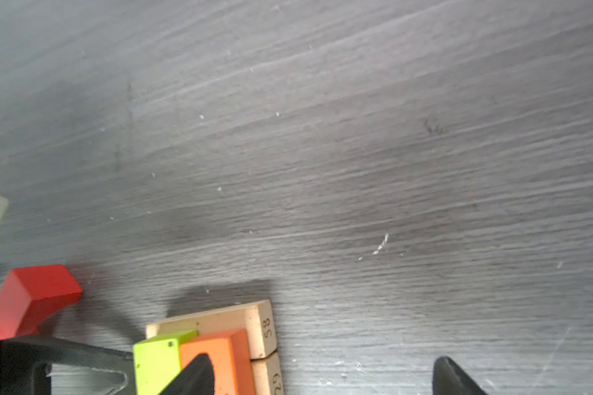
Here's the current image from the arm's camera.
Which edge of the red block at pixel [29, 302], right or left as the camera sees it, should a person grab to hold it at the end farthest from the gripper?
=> left
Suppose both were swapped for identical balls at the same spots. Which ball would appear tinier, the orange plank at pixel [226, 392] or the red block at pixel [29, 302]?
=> the red block
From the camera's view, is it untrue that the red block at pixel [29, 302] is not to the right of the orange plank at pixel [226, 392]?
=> no
